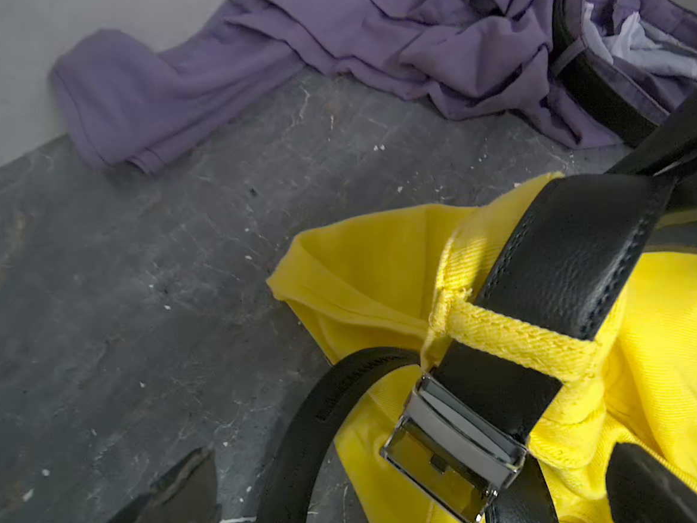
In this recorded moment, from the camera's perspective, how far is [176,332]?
35.2cm

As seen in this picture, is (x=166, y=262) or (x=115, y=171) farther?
(x=115, y=171)

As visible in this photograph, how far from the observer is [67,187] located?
1.367ft

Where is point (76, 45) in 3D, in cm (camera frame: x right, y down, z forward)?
(-24.7, -18.9, 41.5)

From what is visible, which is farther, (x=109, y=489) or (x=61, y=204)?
(x=61, y=204)

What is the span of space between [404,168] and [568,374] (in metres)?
0.322

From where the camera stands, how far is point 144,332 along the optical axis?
13.94 inches

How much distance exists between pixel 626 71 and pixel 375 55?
0.281 metres

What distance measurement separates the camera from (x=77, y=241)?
39.3 centimetres

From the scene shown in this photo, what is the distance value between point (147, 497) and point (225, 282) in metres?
0.291

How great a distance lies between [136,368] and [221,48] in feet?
1.005

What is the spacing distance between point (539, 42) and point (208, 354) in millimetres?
410

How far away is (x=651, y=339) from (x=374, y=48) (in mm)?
408

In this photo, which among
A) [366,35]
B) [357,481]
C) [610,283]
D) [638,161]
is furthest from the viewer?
[366,35]

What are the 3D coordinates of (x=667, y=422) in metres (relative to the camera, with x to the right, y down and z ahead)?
(0.142, 0.068, 0.159)

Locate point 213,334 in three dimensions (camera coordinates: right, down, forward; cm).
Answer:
(-10.4, 5.4, 34.8)

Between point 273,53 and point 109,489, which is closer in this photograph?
point 109,489

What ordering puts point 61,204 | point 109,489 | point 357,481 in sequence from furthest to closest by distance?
point 61,204
point 109,489
point 357,481

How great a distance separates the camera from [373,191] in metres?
0.394

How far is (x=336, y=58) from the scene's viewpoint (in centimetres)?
45.3

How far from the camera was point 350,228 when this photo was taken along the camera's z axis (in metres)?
0.341

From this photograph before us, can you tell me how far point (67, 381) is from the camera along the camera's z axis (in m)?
0.343

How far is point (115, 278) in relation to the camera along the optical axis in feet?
1.230
